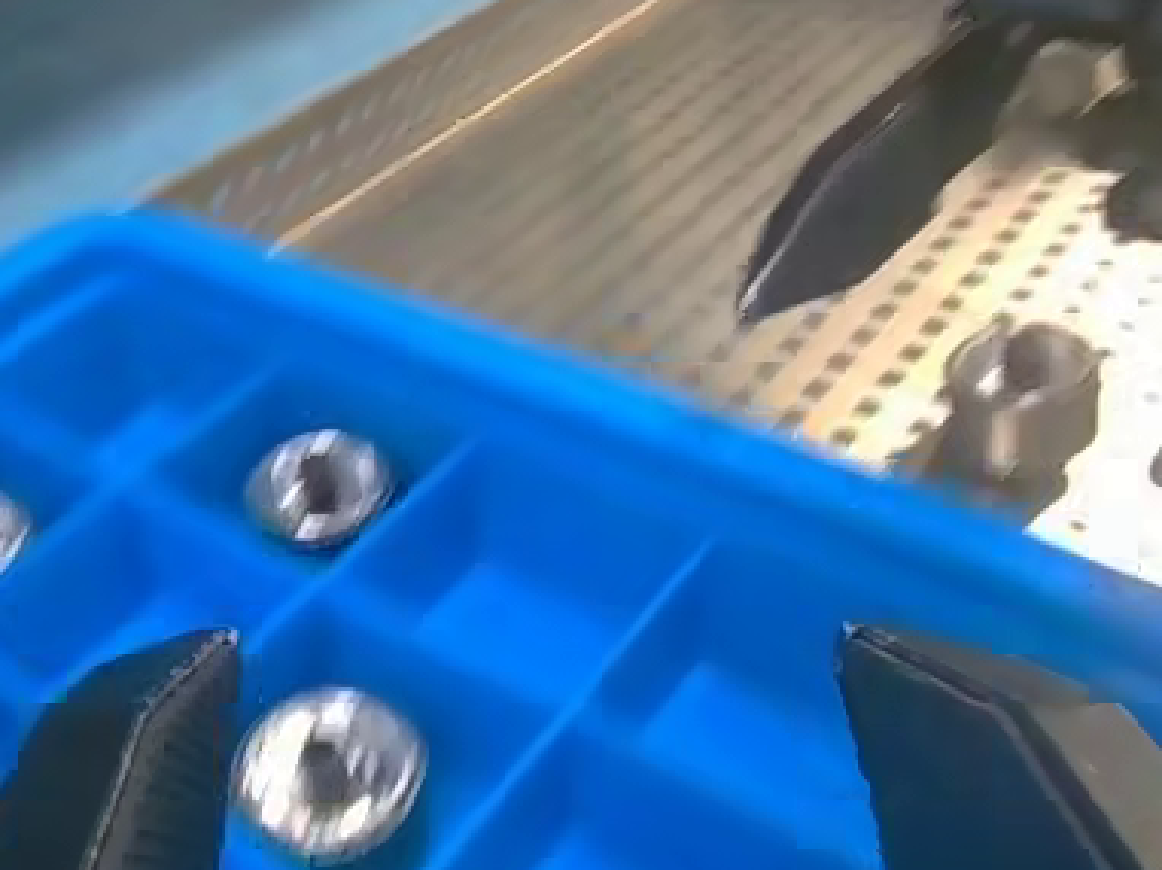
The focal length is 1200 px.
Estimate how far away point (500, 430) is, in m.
0.242
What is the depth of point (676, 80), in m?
0.477
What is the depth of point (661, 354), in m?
0.348
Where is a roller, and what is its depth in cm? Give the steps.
Position in the image: (327, 768)
Edges: (280, 841), (381, 700)
Apparent size = sqrt((381 - 280)^2 + (841 - 700)^2) = 173 px
True size: about 3.2 cm
Distance = focal length * true size / apparent size = 1200 * 3.2 / 173 = 22.2 cm
